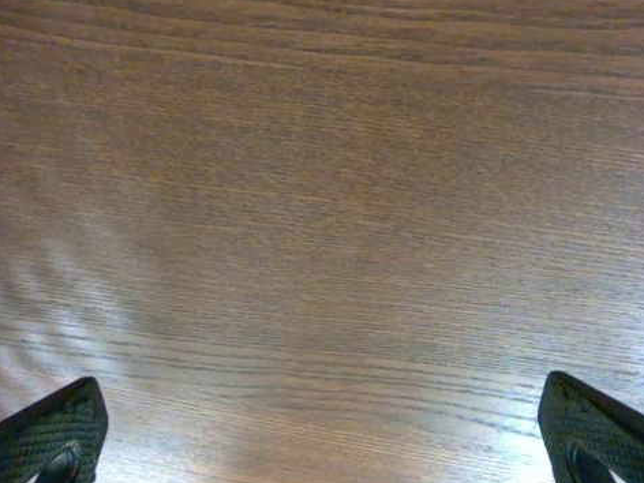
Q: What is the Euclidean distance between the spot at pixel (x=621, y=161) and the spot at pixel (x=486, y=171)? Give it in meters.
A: 0.050 m
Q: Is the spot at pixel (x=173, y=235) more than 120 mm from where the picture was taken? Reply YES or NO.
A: YES
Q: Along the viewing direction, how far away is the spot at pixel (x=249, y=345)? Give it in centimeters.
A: 22.6 cm
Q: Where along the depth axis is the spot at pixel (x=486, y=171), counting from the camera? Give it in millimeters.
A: 178 mm
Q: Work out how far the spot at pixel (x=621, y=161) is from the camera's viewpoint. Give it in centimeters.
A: 16.8 cm
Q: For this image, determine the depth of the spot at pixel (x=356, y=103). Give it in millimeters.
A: 177 mm
